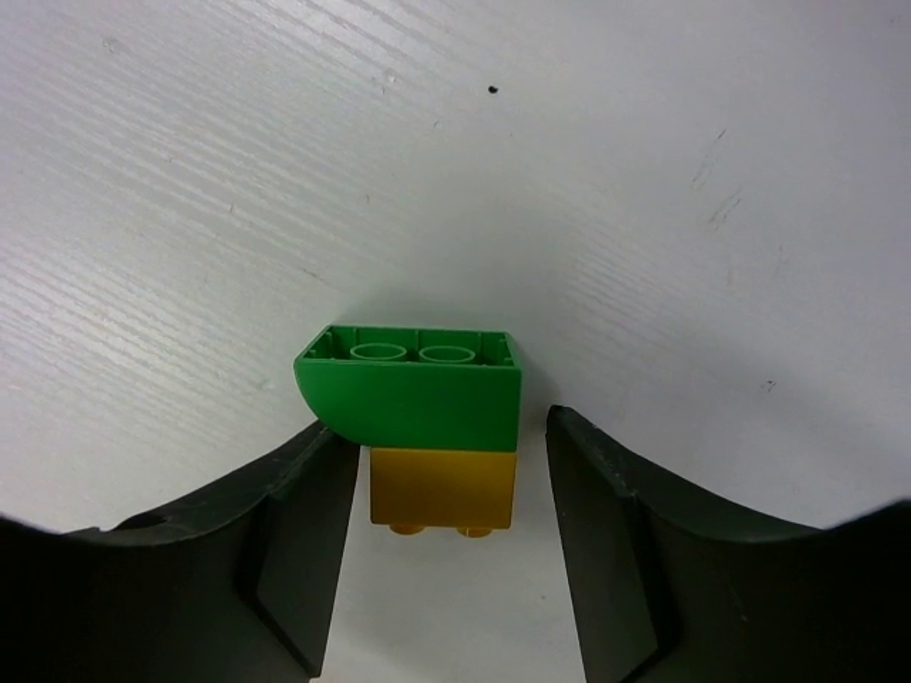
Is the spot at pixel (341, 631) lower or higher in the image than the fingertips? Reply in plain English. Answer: In the image, the spot at pixel (341, 631) appears lower than the fingertips.
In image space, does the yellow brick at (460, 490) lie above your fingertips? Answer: No.
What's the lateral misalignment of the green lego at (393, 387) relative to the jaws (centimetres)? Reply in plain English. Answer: The left/right displacement of the green lego at (393, 387) relative to the tool tip is 1.2 cm to the left.
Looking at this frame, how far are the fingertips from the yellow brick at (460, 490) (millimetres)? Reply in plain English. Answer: Distance from the claw tips to the yellow brick at (460, 490) is estimated at 30 mm.
